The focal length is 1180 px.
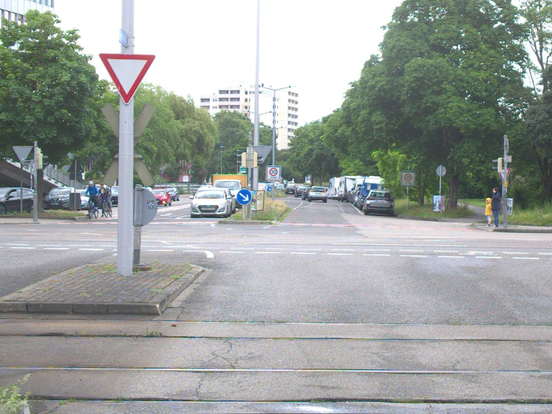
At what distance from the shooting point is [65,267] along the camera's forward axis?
19.2 metres

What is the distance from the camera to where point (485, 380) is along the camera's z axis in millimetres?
9599

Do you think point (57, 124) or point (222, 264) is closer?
point (222, 264)

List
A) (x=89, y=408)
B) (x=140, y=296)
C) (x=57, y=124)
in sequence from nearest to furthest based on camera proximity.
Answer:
(x=89, y=408) < (x=140, y=296) < (x=57, y=124)

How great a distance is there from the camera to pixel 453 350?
36.8 feet

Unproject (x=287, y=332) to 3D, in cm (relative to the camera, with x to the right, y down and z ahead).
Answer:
(13, 131, 1244)

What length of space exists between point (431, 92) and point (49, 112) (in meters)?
23.2

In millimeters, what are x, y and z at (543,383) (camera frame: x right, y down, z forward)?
(2137, 1395, 9407)

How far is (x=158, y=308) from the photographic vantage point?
13.8 metres

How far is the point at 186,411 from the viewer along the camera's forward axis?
26.2 feet

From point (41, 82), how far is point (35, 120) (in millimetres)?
2065

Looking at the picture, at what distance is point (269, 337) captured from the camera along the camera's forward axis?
39.4 ft

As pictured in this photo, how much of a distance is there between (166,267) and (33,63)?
111 ft

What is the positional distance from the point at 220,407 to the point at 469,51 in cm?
5924

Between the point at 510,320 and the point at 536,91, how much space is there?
2083 inches

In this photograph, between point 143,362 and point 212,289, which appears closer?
point 143,362

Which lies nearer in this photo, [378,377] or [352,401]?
[352,401]

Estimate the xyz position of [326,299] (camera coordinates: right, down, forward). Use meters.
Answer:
(0.65, 1.19, 15.24)

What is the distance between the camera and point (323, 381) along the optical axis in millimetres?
9317

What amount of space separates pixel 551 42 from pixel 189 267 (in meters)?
53.6

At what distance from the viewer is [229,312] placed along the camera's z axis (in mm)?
13981

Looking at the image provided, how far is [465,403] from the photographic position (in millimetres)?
8554

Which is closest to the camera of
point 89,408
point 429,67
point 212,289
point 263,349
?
point 89,408
